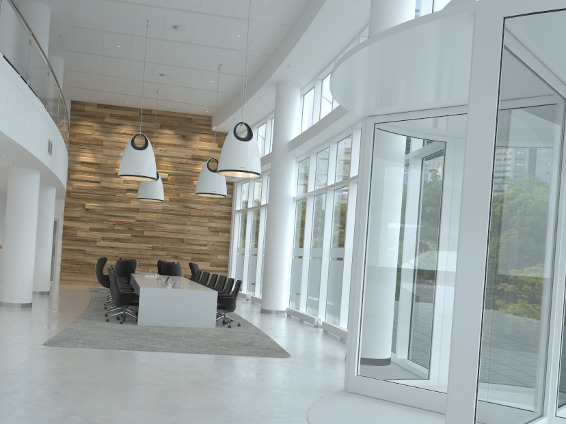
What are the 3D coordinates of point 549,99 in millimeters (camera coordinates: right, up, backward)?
(1595, 668, -3770)

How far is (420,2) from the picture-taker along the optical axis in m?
10.1

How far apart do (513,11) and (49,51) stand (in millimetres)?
15373

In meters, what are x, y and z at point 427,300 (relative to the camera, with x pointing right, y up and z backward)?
(1.50, -0.92, -6.32)

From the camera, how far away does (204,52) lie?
16.1 metres

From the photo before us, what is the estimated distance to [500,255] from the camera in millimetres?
3804

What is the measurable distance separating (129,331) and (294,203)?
25.2 ft

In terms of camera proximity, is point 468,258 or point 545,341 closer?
point 545,341

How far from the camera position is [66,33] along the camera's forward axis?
50.3 ft

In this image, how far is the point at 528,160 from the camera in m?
3.78

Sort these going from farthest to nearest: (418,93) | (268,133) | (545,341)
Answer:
(268,133)
(418,93)
(545,341)

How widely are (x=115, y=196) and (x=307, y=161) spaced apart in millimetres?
9093

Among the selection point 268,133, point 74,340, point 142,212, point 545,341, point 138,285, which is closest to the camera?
point 545,341

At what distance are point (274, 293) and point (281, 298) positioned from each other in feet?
0.80

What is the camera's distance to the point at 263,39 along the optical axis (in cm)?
1500

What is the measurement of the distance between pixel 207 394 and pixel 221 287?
7.59 metres

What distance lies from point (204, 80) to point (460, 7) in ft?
49.8

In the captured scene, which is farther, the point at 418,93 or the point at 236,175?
the point at 236,175

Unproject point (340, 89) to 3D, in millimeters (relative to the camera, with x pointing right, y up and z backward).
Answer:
(554, 1172, -6003)

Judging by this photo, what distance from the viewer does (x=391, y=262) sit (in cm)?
663

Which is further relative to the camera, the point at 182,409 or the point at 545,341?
the point at 182,409

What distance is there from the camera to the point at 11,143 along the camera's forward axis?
1023cm

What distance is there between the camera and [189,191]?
2295 centimetres
